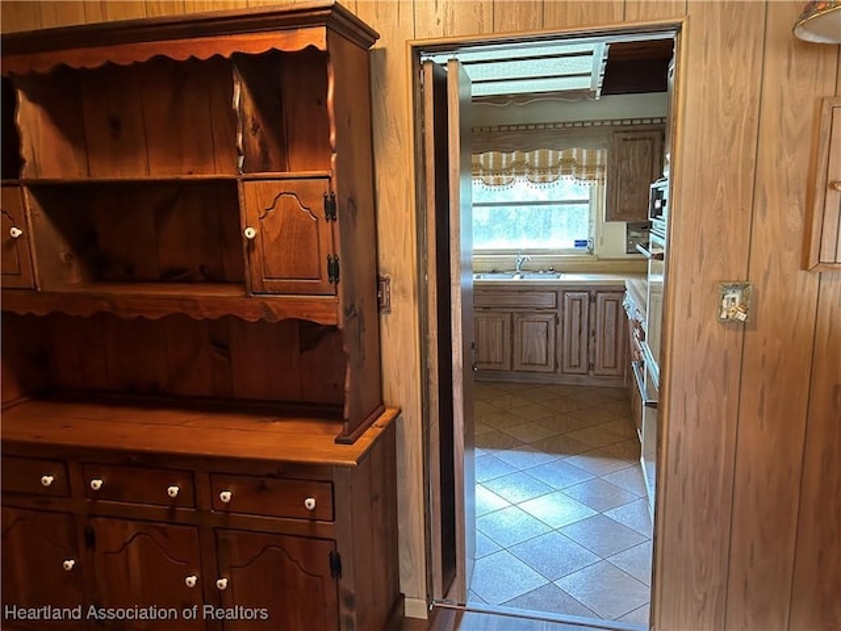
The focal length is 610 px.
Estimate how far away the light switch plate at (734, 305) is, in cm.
189.0
